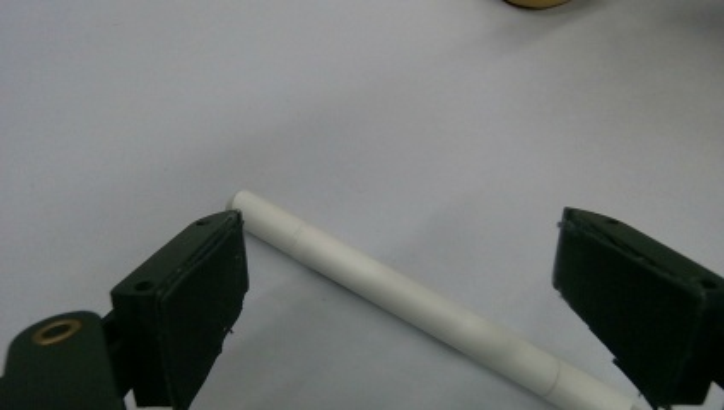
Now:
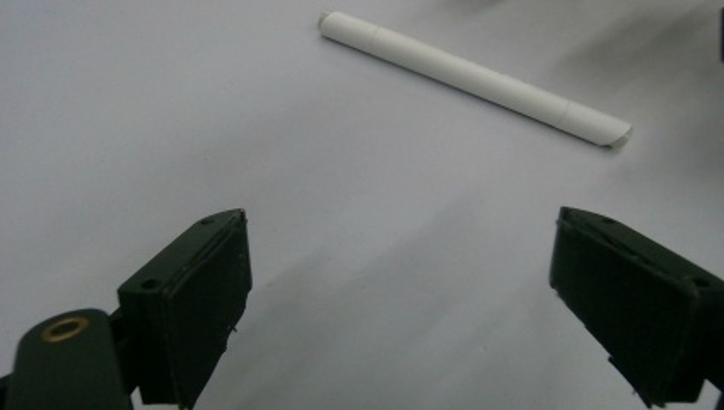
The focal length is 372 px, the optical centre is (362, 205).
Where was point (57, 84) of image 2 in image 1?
[125, 93]
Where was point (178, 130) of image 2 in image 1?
[237, 142]
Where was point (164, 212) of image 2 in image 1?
hidden
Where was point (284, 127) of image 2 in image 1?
[338, 145]
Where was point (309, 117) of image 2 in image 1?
[362, 136]
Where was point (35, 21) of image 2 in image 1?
[106, 33]
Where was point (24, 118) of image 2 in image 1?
[95, 124]
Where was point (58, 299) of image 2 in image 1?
hidden
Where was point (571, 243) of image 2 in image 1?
on the gripper
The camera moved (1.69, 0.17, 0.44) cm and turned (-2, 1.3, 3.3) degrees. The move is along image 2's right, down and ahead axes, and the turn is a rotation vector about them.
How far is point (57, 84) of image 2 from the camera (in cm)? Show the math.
Match in image 1: (125, 93)
Lens distortion: small
Without the rotation = (125, 93) rotated by (2, -1.3, -3.3) degrees = (104, 91)
Parallax in x = 104 − 57 = 47 px
Pixels from centre = 104 − 362 = -258 px
Depth = (focal length × move right − pixels from centre × move ahead) ÷ parallax = (372 × 1.69 − (-258) × 0.44) ÷ 47 = (628.68 − (-113.52)) ÷ 47 = 742.2 ÷ 47 = 15.8 cm
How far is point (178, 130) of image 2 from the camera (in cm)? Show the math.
Match in image 1: (237, 142)
Lens distortion: small
Without the rotation = (237, 142) rotated by (2, -1.3, -3.3) degrees = (223, 136)
Parallax in x = 223 − 178 = 45 px
Pixels from centre = 223 − 362 = -139 px
Depth = (focal length × move right − pixels from centre × move ahead) ÷ parallax = (372 × 1.69 − (-139) × 0.44) ÷ 45 = (628.68 − (-61.16)) ÷ 45 = 689.84 ÷ 45 = 15.3 cm
